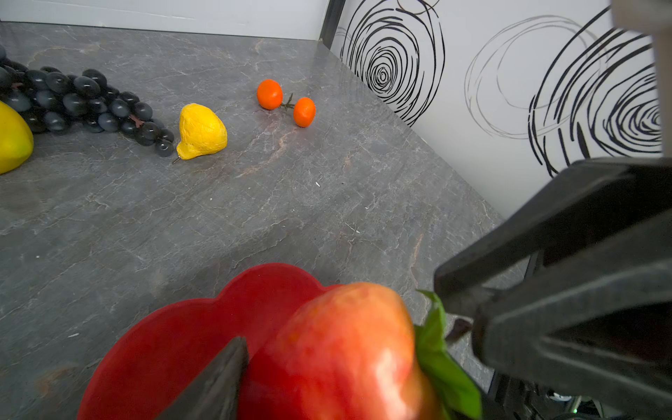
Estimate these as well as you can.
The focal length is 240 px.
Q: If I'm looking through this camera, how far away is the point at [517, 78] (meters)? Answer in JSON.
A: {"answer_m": 0.454}
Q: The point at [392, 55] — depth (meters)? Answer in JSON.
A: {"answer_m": 0.598}
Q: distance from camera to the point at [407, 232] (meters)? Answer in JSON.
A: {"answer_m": 0.366}
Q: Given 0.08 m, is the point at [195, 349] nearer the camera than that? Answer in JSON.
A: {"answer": false}
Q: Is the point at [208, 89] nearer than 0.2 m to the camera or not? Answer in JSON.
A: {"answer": false}
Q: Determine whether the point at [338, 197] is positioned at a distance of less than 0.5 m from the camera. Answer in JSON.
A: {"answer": true}
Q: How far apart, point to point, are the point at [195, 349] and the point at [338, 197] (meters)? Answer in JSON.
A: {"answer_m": 0.240}
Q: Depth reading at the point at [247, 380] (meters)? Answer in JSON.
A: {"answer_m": 0.080}
